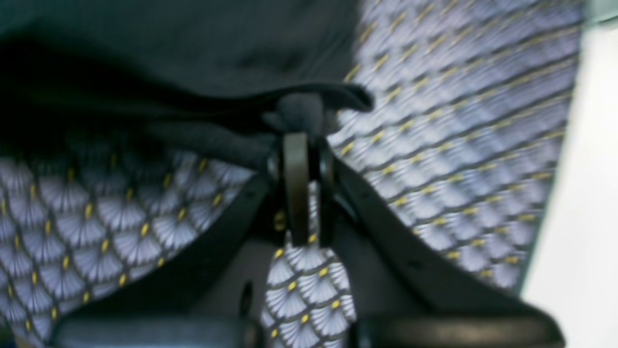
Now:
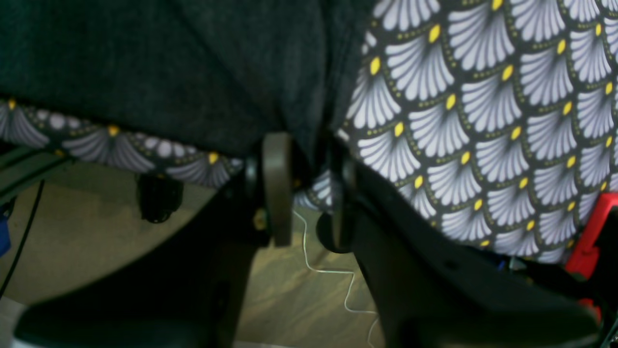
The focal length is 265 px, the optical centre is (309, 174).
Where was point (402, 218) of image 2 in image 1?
on the gripper
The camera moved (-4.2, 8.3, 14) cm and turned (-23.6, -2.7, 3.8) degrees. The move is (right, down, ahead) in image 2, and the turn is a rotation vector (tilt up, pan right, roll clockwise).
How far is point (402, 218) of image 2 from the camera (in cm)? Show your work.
Same point in image 1: it moves with the camera, so can't triangulate
Estimated depth ≈ 7.2 cm
